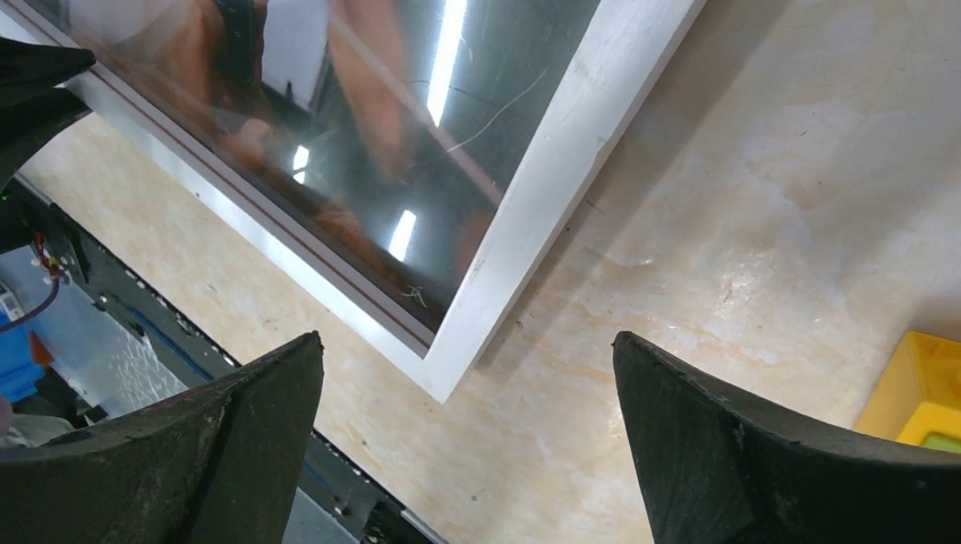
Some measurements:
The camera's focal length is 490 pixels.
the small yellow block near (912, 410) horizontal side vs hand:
right
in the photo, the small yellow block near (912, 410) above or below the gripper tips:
below
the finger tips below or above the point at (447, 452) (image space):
above
